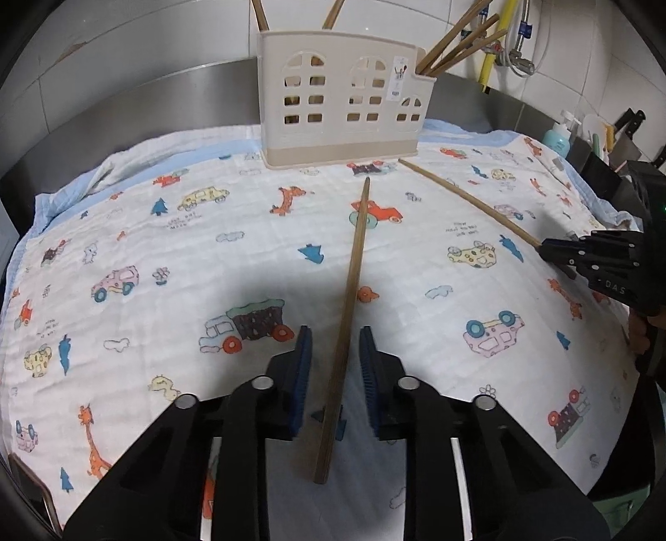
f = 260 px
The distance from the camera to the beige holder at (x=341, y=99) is 20.4 cm.
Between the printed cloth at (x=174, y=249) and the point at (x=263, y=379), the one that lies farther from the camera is the printed cloth at (x=174, y=249).
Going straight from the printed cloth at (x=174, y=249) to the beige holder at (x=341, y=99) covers 19.6 cm.
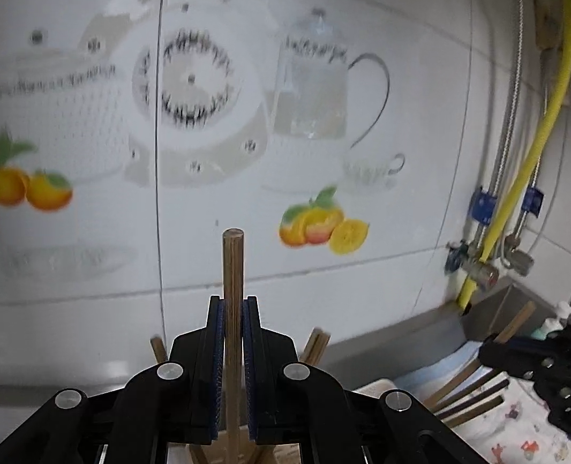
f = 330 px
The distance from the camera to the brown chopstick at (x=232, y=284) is 11.1 cm.
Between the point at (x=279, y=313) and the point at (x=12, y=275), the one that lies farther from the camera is the point at (x=279, y=313).
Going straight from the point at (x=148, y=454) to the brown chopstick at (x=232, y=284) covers 6.7 cm.
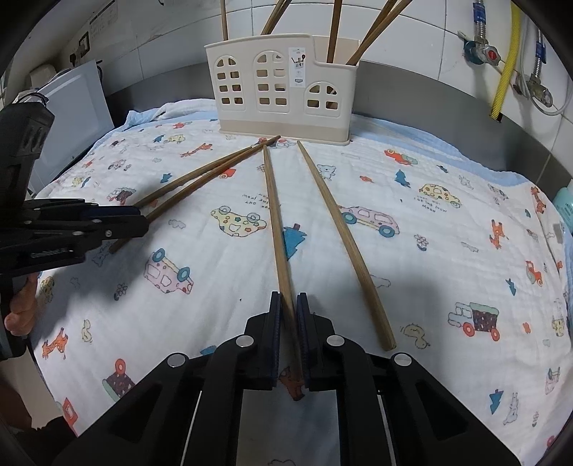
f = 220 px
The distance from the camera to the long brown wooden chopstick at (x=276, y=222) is 16.6 cm.
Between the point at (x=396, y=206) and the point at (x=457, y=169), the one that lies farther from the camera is the point at (x=457, y=169).
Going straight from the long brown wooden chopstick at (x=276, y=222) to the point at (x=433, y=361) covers 14.7 cm.
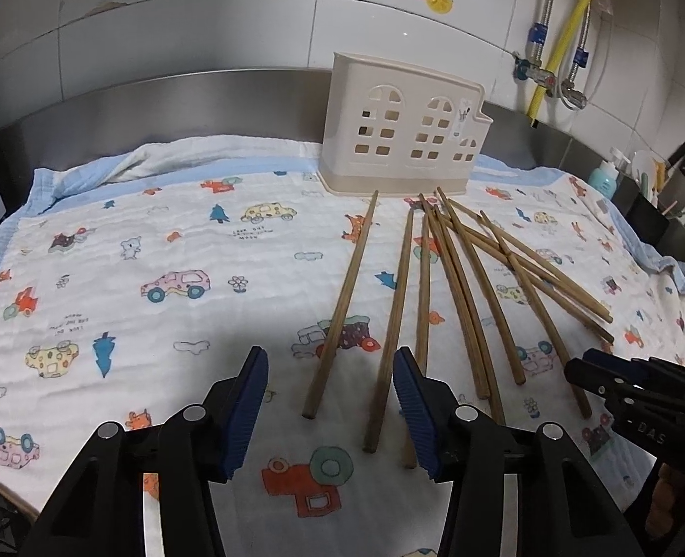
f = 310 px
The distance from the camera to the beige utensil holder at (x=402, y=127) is 26.9 cm.
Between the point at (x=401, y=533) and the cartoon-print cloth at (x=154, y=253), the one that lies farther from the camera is the cartoon-print cloth at (x=154, y=253).
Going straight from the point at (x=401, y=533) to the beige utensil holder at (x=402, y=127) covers 31.6 cm.
